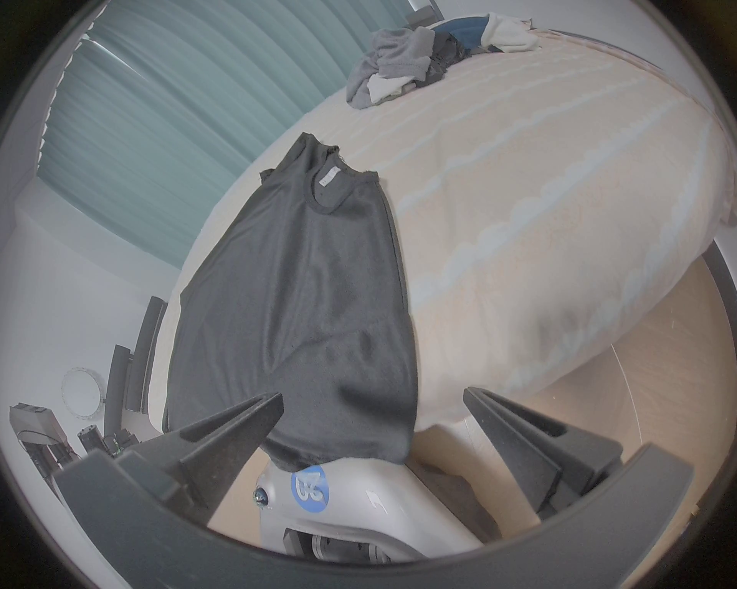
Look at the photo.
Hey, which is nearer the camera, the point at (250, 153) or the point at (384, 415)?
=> The point at (384, 415).
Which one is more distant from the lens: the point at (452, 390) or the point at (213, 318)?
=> The point at (213, 318), it's more distant.
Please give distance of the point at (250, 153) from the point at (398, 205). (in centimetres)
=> They're about 174.0cm apart.
